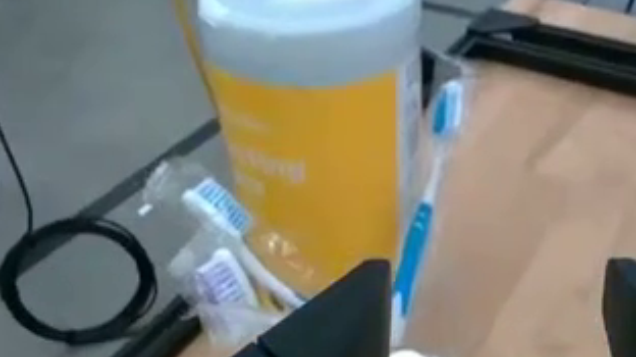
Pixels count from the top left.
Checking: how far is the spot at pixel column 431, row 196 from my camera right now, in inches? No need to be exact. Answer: Estimated at 14 in.
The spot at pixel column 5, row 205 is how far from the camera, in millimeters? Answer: It's 1941 mm away.
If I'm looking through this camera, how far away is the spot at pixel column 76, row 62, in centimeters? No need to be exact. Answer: Maybe 254 cm.
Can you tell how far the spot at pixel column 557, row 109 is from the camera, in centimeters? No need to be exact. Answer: Around 58 cm.
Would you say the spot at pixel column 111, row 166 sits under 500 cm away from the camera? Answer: yep
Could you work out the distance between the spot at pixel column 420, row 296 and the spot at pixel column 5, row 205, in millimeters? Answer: 1756 mm or so.
